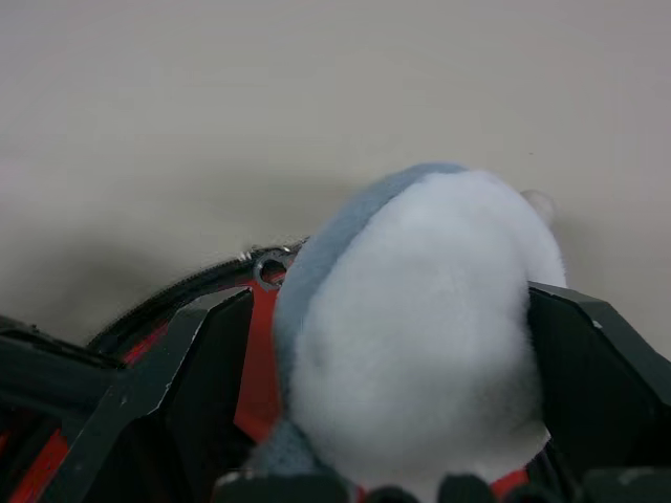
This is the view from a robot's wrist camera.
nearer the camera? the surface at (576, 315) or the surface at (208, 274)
the surface at (576, 315)
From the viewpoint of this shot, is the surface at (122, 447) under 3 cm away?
no
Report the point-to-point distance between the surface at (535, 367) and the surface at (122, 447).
about 7.6 cm
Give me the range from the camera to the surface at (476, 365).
about 7.7 cm
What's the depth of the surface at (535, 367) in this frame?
about 8.4 cm
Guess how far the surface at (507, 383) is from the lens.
about 8.0 cm
